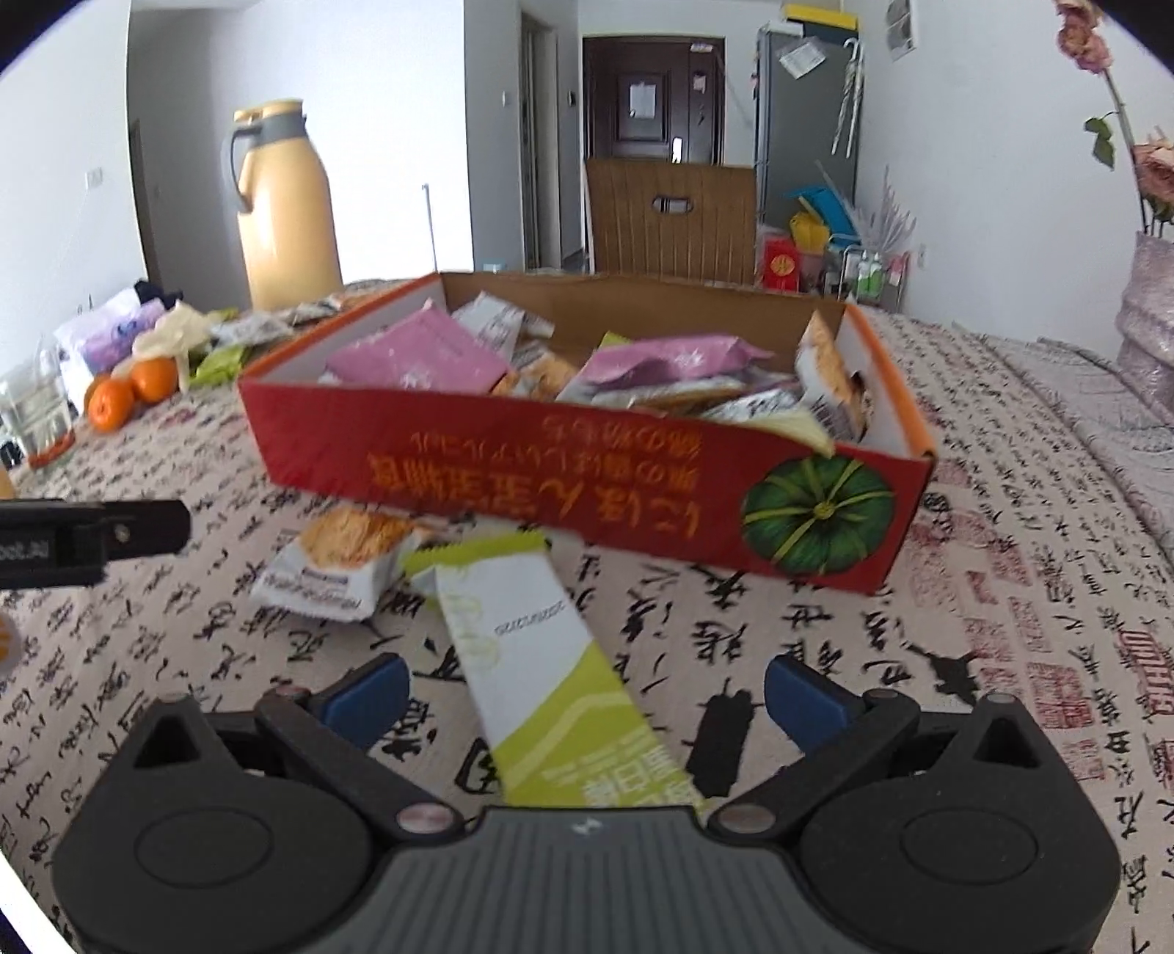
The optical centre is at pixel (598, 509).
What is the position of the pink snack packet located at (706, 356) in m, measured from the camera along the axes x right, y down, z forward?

(0.056, -0.083, 0.247)

